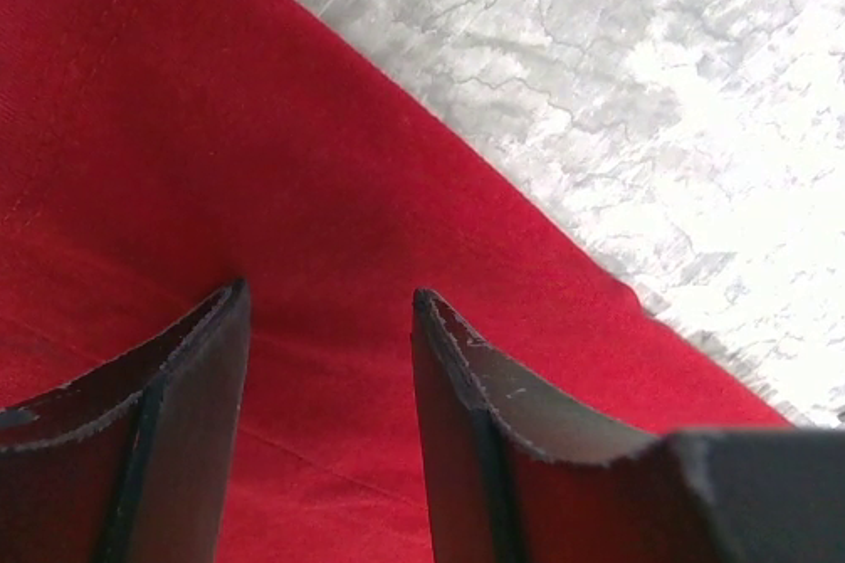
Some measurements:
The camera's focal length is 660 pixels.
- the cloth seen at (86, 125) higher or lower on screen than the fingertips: higher
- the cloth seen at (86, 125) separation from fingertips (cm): 6.3
